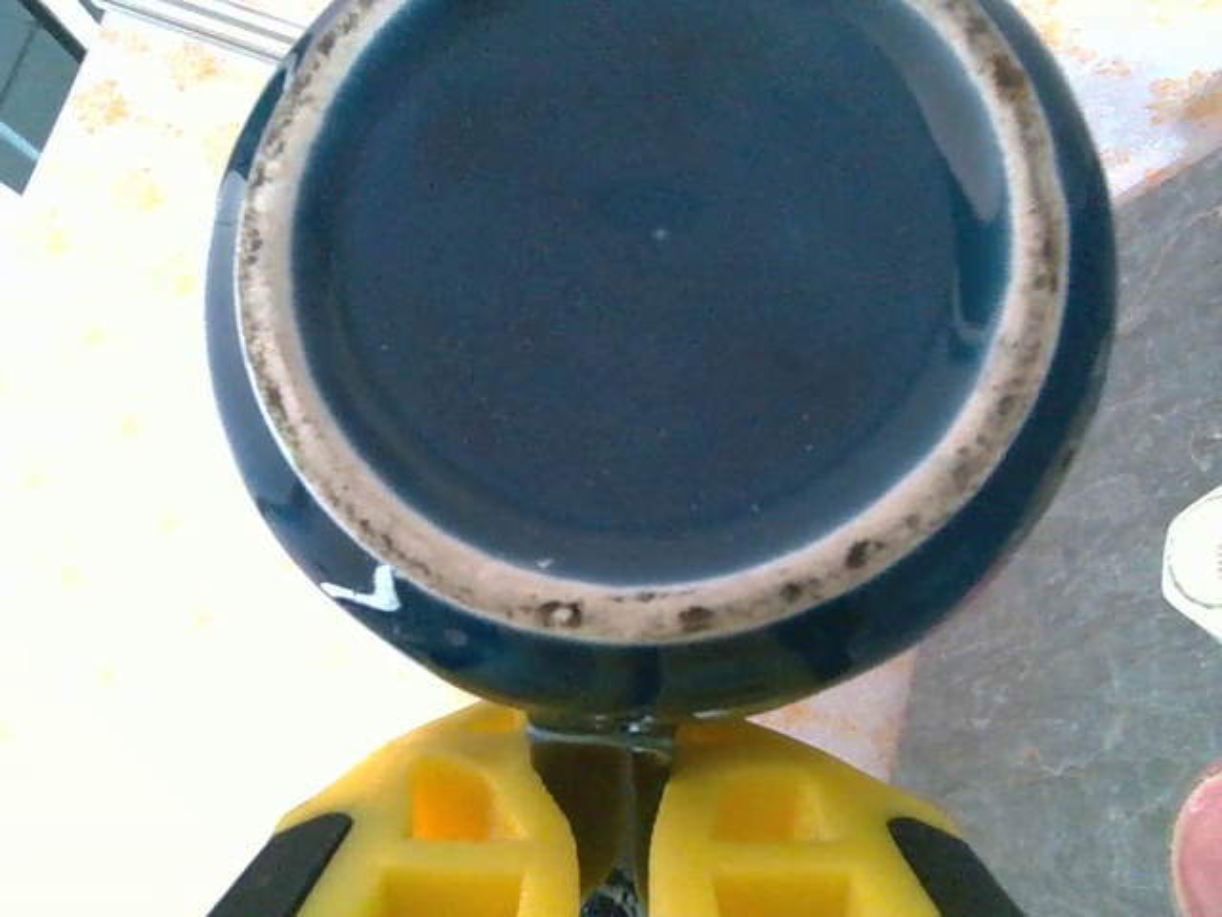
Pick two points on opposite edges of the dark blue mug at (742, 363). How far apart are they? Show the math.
Physical size: about 7.7 cm
Endpoints: (212, 363), (1104, 363)
Size in pixels = 1104 - 212 = 892 px
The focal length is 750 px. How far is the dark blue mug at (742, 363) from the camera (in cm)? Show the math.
Distance from the camera = focal length * physical size / size in pixels = 750 * 7.7 / 892 = 6.5 cm
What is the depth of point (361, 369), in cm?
6.6
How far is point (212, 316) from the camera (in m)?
0.066
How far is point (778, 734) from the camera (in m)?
0.078
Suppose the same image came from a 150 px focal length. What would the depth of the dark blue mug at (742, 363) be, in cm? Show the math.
Distance from the camera = focal length * physical size / size in pixels = 150 * 7.7 / 892 = 1.3 cm
